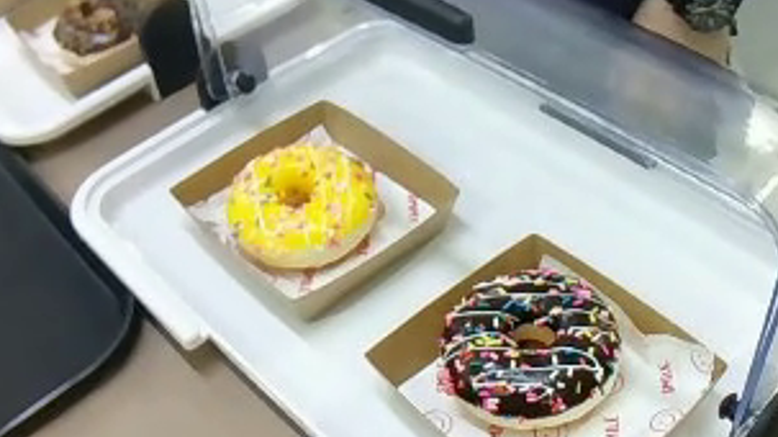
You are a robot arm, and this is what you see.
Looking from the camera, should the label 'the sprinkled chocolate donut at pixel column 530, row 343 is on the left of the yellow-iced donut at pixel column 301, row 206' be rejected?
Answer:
yes
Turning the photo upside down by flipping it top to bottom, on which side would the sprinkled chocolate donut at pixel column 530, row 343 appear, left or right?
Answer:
right
